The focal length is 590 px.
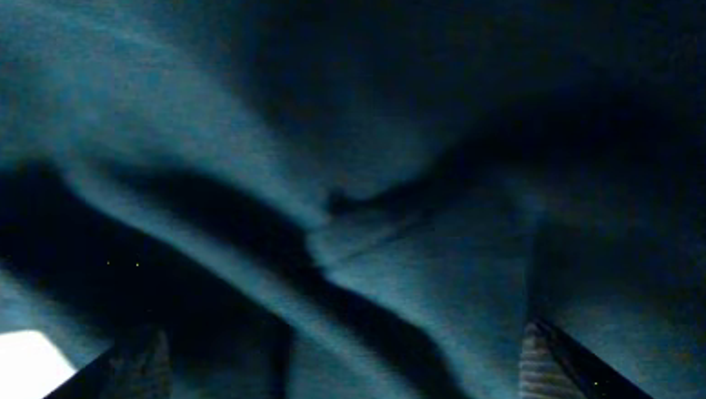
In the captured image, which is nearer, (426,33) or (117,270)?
(426,33)

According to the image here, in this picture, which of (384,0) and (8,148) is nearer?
(384,0)

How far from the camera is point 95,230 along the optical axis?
14.6cm

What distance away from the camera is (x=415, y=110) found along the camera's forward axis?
0.384ft

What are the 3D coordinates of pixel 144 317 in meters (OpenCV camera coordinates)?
(-0.049, 0.028, 0.140)

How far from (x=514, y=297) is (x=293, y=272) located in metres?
0.048

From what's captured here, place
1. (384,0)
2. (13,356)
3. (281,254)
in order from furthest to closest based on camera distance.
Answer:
(13,356) → (281,254) → (384,0)

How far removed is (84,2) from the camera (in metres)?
0.118

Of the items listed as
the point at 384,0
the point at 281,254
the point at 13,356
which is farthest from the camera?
the point at 13,356

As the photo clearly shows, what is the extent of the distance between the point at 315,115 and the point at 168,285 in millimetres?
58

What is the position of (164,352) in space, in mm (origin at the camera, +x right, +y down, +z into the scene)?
(-30, 24, 96)

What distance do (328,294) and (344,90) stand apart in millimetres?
47

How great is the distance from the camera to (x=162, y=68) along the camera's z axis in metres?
0.120

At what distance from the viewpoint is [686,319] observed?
0.405 ft

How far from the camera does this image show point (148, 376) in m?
0.087

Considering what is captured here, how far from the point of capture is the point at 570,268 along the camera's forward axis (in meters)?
0.122

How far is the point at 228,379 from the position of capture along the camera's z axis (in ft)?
0.467

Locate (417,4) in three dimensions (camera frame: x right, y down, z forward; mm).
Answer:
(12, -37, 109)

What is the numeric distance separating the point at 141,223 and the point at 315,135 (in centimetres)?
4.9

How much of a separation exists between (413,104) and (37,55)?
0.084m

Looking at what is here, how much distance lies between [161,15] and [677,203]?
107mm

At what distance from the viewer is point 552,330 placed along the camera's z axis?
0.089 metres

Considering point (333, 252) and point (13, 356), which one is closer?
point (333, 252)
